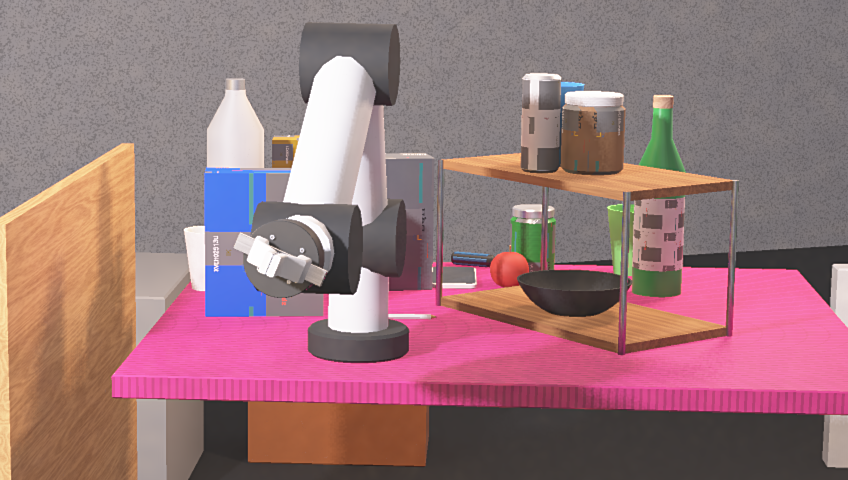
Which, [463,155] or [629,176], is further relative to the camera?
[463,155]

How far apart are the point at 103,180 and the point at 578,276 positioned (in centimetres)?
73.6

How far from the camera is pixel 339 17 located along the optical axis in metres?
6.274

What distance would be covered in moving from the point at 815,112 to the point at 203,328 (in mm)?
4833

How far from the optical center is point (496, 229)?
6625 mm

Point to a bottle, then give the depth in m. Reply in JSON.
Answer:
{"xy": [659, 216], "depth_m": 2.849}

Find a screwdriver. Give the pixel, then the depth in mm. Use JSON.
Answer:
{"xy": [471, 259], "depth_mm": 3090}

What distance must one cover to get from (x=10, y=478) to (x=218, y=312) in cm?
44.2

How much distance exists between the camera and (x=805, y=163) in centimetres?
708.4

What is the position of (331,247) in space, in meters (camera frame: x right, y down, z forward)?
(-0.100, 0.008, 2.052)

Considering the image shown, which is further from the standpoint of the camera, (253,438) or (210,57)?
(210,57)

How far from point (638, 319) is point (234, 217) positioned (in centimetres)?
58.2

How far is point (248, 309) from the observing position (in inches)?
105.56

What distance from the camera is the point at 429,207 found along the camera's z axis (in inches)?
113.22

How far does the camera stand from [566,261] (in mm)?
6754

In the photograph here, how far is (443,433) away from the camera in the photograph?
14.694 feet

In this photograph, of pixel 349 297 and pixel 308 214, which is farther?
pixel 349 297

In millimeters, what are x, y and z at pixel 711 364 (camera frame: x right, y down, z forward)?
(369, 160, 2437)

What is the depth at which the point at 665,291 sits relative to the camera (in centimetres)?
286.9
